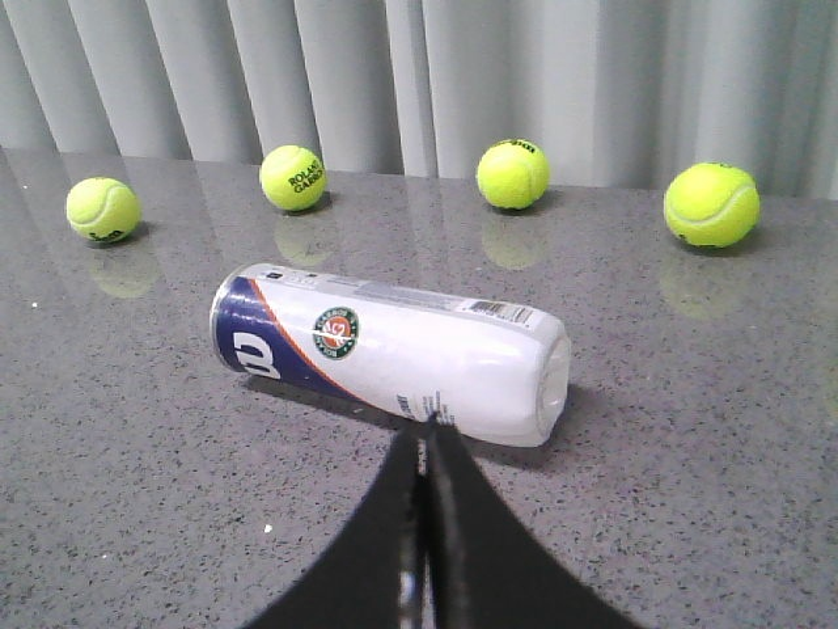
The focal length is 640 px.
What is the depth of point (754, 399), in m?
0.36
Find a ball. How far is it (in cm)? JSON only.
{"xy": [711, 202], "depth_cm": 48.4}
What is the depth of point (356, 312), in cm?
35.0
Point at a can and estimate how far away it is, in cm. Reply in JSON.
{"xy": [409, 353], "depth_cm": 33.0}
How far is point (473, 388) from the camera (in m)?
0.31
